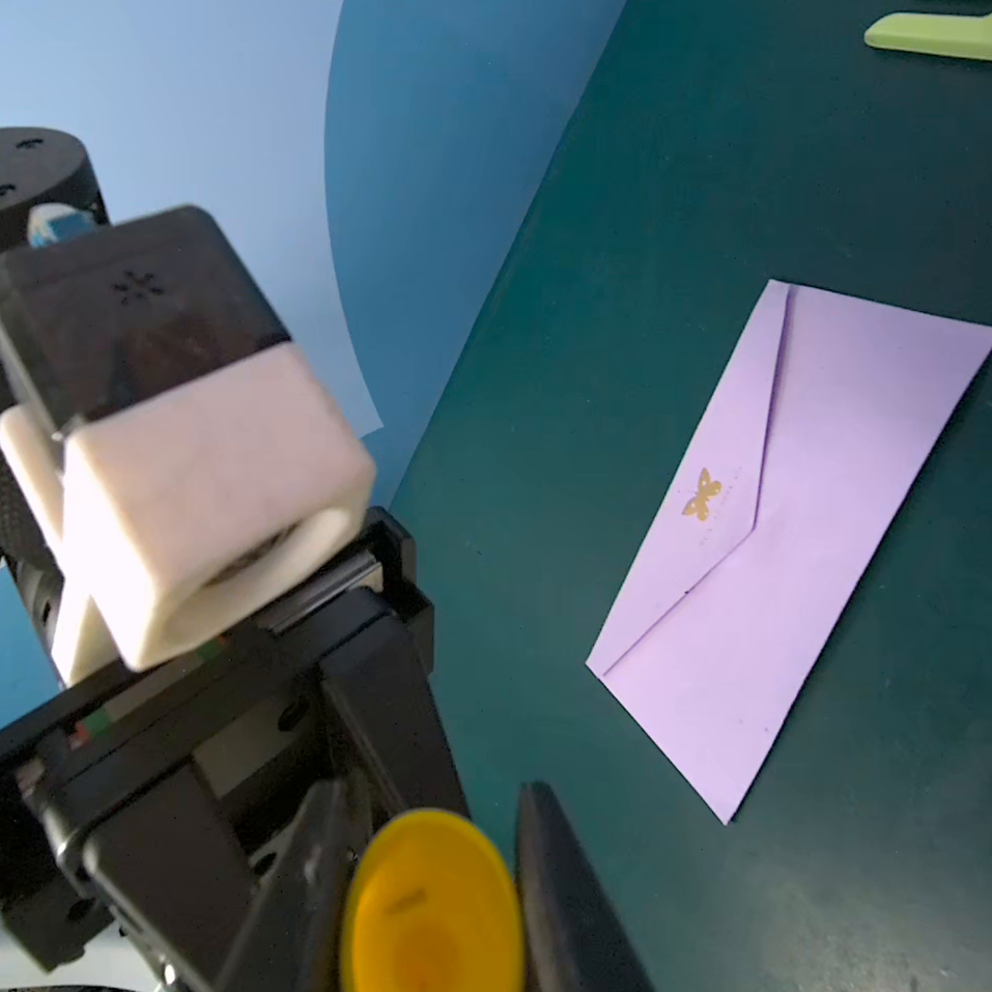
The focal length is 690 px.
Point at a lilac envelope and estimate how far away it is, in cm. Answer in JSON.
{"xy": [841, 386], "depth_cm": 31.7}
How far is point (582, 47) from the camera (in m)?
0.570
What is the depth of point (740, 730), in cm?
31.1
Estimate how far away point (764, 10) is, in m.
0.428
